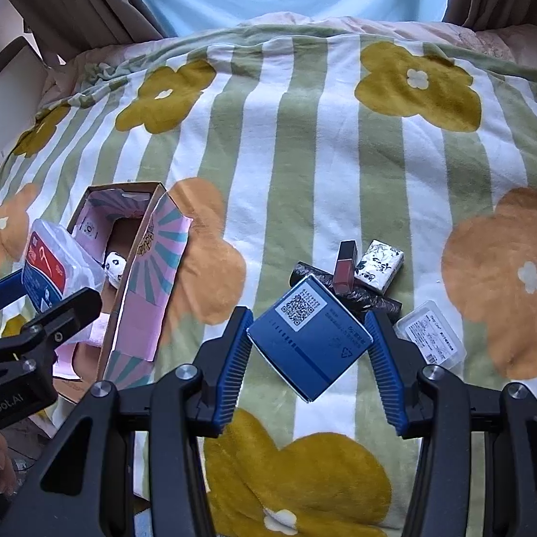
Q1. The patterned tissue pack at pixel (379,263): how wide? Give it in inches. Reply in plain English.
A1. Side to side, the width of the patterned tissue pack at pixel (379,263) is about 2.0 inches.

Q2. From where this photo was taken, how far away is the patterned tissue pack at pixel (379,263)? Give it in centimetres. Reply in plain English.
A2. In this image, the depth of the patterned tissue pack at pixel (379,263) is roughly 37.2 centimetres.

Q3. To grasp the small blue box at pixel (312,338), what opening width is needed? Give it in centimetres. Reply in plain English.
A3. To grasp the small blue box at pixel (312,338), the gripper must open about 3.6 centimetres.

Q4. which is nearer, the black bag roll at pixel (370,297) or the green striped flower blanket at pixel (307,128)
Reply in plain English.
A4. Between the black bag roll at pixel (370,297) and the green striped flower blanket at pixel (307,128), the one that comes first in depth is the black bag roll.

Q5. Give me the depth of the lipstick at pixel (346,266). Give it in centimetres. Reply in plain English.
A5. From the lens, the lipstick at pixel (346,266) is about 36.3 centimetres away.

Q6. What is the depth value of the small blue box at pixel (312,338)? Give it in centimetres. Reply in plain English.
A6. From the viewpoint of this photo, the small blue box at pixel (312,338) is 10.5 centimetres away.

